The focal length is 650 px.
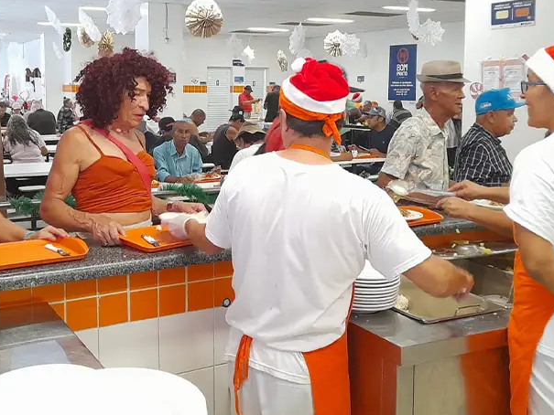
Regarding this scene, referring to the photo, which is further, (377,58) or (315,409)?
(377,58)

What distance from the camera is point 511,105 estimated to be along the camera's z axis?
4276 millimetres

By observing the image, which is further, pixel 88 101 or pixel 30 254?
pixel 88 101

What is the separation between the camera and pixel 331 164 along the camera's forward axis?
2.00m

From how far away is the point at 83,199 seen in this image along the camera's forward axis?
9.62 feet

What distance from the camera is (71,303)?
221cm

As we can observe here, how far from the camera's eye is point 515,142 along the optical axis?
5660 millimetres

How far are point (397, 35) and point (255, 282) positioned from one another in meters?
18.4

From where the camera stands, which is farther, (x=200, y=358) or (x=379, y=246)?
(x=200, y=358)

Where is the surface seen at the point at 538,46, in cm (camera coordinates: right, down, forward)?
(212, -132, 545)

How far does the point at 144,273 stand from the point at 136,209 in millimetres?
762

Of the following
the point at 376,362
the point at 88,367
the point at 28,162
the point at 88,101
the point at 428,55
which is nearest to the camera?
the point at 88,367

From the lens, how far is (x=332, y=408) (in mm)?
2102

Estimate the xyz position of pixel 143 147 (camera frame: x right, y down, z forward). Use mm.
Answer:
(-703, -315, 3373)

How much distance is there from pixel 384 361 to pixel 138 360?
876 millimetres

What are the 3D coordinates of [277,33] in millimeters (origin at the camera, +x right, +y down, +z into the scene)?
(22, -5489, 20368)

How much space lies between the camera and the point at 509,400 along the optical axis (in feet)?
8.51

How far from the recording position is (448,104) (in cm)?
402

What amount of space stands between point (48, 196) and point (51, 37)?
18814mm

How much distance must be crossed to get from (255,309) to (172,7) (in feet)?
40.3

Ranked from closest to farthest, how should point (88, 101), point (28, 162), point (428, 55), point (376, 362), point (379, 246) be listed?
point (379, 246) < point (376, 362) < point (88, 101) < point (28, 162) < point (428, 55)

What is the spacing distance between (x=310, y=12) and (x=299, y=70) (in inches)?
517

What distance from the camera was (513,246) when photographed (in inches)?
128
